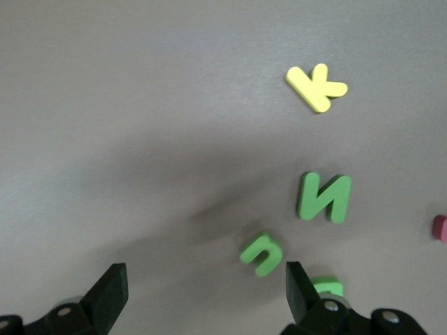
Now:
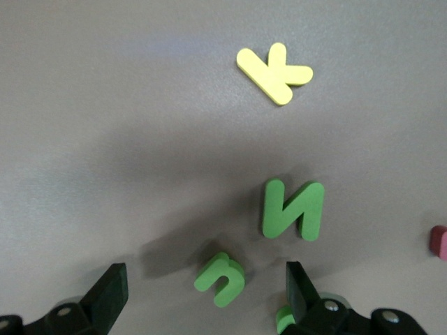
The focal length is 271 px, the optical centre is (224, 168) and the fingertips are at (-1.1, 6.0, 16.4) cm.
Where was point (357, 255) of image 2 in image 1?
[374, 237]
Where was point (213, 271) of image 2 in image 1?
[256, 246]
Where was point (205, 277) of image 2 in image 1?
[249, 251]
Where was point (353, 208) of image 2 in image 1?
[372, 197]
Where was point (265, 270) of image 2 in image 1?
[299, 246]
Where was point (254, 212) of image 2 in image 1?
[293, 198]
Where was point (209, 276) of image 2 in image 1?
[252, 250]
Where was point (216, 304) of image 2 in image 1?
[257, 274]
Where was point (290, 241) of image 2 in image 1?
[321, 222]
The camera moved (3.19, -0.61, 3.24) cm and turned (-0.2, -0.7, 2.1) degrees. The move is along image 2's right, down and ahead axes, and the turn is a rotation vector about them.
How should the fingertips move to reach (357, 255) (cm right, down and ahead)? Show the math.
Same point in image 1: (374, 237)
Lens distortion: small
Corrected for the turn = (374, 237) rotated by (0.2, 0.7, -2.1) degrees = (381, 231)
Shift in x = 381 - 357 = 24 px
Pixels from centre = 381 - 224 = 157 px
Depth = (focal length * move right - pixels from centre * move ahead) / shift = (271 * 3.19 - 157 * 3.24) / 24 = (864.49 - 508.68) / 24 = 355.81 / 24 = 14.8 cm
Right of the camera = (x - centre x) * depth / focal length = (357 - 224) * 14.8 / 271 = 7.3 cm
Down from the camera = (y - centre y) * depth / focal length = (255 - 168) * 14.8 / 271 = 4.8 cm
Offset = (right, down, depth) - fingertips = (7.3, 4.8, 14.8) - (-1.1, 6.0, 16.4) = (8.4, -1.2, -1.6) cm
Would closing now pinch that exact spot? no
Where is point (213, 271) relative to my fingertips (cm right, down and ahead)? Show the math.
Same point in image 1: (256, 246)
Lens distortion: small
Corrected for the turn = (256, 246) rotated by (0.2, 0.7, -2.1) degrees = (262, 244)
Shift in x = 262 - 213 = 49 px
Pixels from centre = 262 - 224 = 38 px
Depth = (focal length * move right - pixels from centre * move ahead) / shift = (271 * 3.19 - 38 * 3.24) / 49 = (864.49 - 123.12) / 49 = 741.37 / 49 = 15.1 cm
Right of the camera = (x - centre x) * depth / focal length = (213 - 224) * 15.1 / 271 = -0.6 cm
Down from the camera = (y - centre y) * depth / focal length = (271 - 168) * 15.1 / 271 = 5.7 cm
Offset = (right, down, depth) - fingertips = (-0.6, 5.7, 15.1) - (-1.1, 6.0, 16.4) = (0.5, -0.3, -1.3) cm
Would closing now pinch that exact spot? yes
